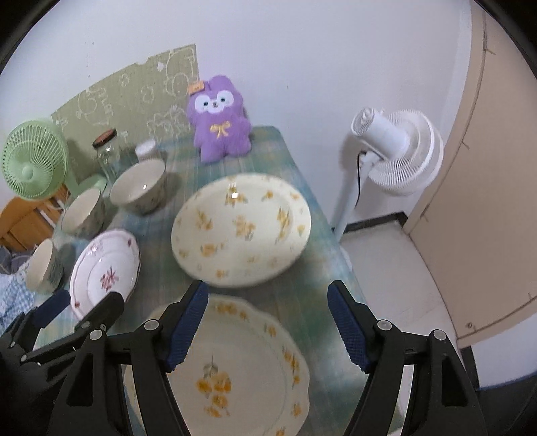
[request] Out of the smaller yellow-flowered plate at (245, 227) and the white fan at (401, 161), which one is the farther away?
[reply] That's the white fan.
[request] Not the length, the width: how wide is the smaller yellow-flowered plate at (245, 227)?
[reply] The smaller yellow-flowered plate at (245, 227): about 0.201 metres.
